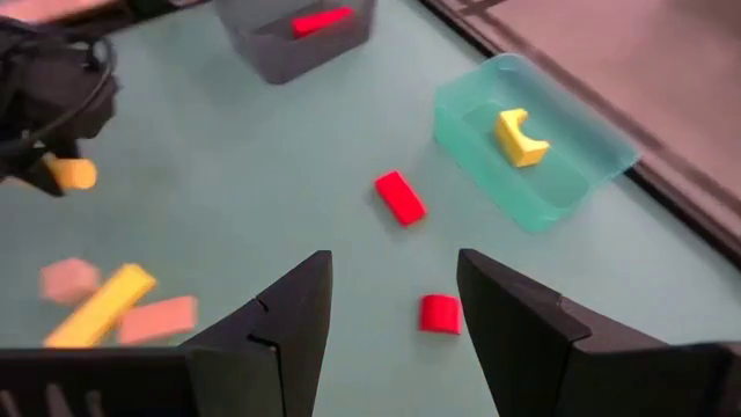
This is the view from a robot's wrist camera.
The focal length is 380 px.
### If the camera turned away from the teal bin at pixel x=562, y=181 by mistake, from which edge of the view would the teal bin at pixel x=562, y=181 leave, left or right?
right

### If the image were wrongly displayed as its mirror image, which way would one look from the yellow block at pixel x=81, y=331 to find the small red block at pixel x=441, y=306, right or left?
left

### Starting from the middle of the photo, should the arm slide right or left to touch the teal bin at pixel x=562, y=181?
right

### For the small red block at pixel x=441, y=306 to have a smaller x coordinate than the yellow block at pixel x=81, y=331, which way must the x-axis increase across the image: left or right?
left

